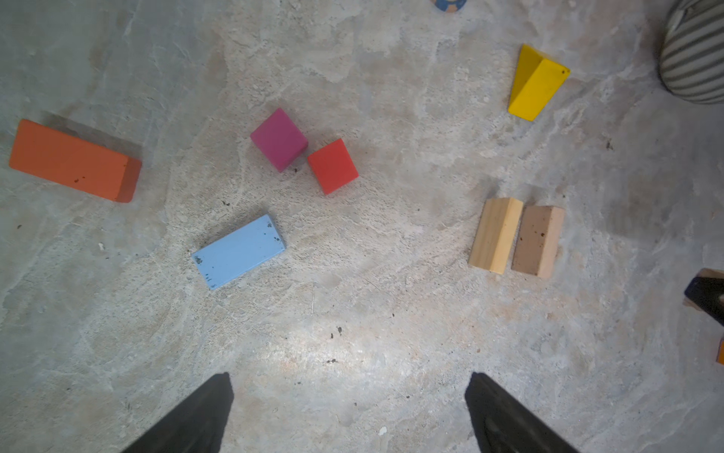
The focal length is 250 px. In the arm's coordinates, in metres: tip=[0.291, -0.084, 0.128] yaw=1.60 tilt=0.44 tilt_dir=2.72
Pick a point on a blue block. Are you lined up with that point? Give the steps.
Blue block: at (238, 251)
Where the gripper would land: (317, 295)
Error right in the picture ≈ -0.058 m
Error up in the picture ≈ 0.038 m
Picture right, in the arm's axes = (cos(yaw), sin(yaw)) = (cos(1.60), sin(1.60)) = (-0.029, 1.000)
Picture up, in the arm's axes = (-sin(yaw), cos(yaw)) = (-1.000, -0.029)
Move = error right × picture right + error up × picture up = -0.058 × (-0.029, 1.000) + 0.038 × (-1.000, -0.029) = (-0.036, -0.059) m
New position = tip + move = (0.291, -0.084) + (-0.036, -0.059) = (0.255, -0.143) m
Length of the move = √((-0.036)² + (-0.059)²) = 0.069 m
Lined up (within 0.02 m)? 0.069 ≥ 0.02, so no
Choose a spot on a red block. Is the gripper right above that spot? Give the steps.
Red block: at (333, 166)
Where the gripper would land: (317, 295)
Error right in the picture ≈ 0.011 m
Error up in the picture ≈ 0.097 m
Picture right, in the arm's axes = (cos(yaw), sin(yaw)) = (cos(1.60), sin(1.60)) = (-0.029, 1.000)
Picture up, in the arm's axes = (-sin(yaw), cos(yaw)) = (-1.000, -0.029)
Move = error right × picture right + error up × picture up = 0.011 × (-0.029, 1.000) + 0.097 × (-1.000, -0.029) = (-0.097, 0.008) m
New position = tip + move = (0.291, -0.084) + (-0.097, 0.008) = (0.194, -0.076) m
Length of the move = √((-0.097)² + 0.008²) = 0.097 m
Lined up (within 0.02 m)? 0.097 ≥ 0.02, so no
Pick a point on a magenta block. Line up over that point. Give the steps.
Magenta block: at (279, 139)
Where the gripper would land: (317, 295)
Error right in the picture ≈ -0.028 m
Error up in the picture ≈ 0.114 m
Picture right, in the arm's axes = (cos(yaw), sin(yaw)) = (cos(1.60), sin(1.60)) = (-0.029, 1.000)
Picture up, in the arm's axes = (-sin(yaw), cos(yaw)) = (-1.000, -0.029)
Move = error right × picture right + error up × picture up = -0.028 × (-0.029, 1.000) + 0.114 × (-1.000, -0.029) = (-0.113, -0.031) m
New position = tip + move = (0.291, -0.084) + (-0.113, -0.031) = (0.178, -0.115) m
Length of the move = √((-0.113)² + (-0.031)²) = 0.117 m
Lined up to begin with (within 0.02 m)? 0.117 ≥ 0.02, so no
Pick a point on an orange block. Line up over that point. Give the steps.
Orange block: at (74, 161)
Where the gripper would land: (317, 295)
Error right in the picture ≈ -0.155 m
Error up in the picture ≈ 0.096 m
Picture right, in the arm's axes = (cos(yaw), sin(yaw)) = (cos(1.60), sin(1.60)) = (-0.029, 1.000)
Picture up, in the arm's axes = (-sin(yaw), cos(yaw)) = (-1.000, -0.029)
Move = error right × picture right + error up × picture up = -0.155 × (-0.029, 1.000) + 0.096 × (-1.000, -0.029) = (-0.092, -0.158) m
New position = tip + move = (0.291, -0.084) + (-0.092, -0.158) = (0.199, -0.242) m
Length of the move = √((-0.092)² + (-0.158)²) = 0.183 m
Lined up to begin with (within 0.02 m)? 0.183 ≥ 0.02, so no
